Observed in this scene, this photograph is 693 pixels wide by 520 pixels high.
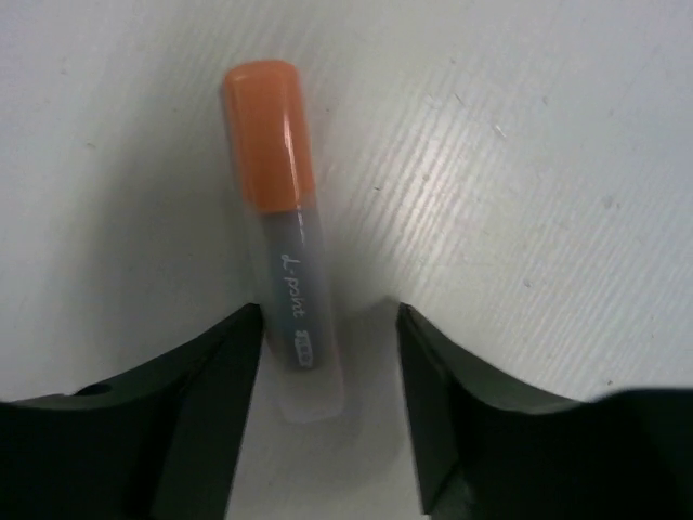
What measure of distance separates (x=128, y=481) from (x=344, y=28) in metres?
0.14

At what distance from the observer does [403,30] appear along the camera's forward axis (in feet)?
0.45

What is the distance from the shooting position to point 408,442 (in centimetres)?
16.2

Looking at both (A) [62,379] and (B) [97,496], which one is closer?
(B) [97,496]

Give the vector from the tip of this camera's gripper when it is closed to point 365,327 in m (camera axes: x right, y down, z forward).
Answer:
(0.013, 0.006, 0.004)

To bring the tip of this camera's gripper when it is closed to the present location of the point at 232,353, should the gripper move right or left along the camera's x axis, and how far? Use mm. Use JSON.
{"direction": "left", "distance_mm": 25}

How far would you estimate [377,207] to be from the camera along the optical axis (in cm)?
14.7

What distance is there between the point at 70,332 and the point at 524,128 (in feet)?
0.57

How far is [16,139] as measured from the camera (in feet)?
0.45

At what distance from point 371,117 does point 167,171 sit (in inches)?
2.77

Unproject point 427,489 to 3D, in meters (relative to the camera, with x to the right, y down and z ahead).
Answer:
(0.019, 0.052, 0.099)

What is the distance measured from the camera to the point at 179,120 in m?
0.14

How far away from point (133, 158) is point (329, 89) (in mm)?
69

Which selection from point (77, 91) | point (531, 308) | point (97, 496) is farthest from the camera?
point (531, 308)

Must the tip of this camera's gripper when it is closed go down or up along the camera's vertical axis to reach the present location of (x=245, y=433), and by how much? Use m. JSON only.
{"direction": "down", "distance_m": 0.046}

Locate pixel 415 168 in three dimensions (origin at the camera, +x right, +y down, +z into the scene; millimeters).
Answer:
(23, -34, 145)

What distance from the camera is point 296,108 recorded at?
128 mm

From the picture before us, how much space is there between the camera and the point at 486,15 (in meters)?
0.14

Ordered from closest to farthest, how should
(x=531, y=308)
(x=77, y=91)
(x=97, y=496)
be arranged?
(x=97, y=496) → (x=77, y=91) → (x=531, y=308)

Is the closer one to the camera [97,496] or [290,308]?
[97,496]

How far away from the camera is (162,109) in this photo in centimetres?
13.7

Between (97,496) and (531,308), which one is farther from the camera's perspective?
(531,308)

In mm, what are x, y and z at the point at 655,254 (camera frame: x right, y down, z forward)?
(115, -5, 156)

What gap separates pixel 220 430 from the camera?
0.10 metres

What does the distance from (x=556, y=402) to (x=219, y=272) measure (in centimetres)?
11.3

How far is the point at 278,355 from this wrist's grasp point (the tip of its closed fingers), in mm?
23

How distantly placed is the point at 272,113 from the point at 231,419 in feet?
0.29
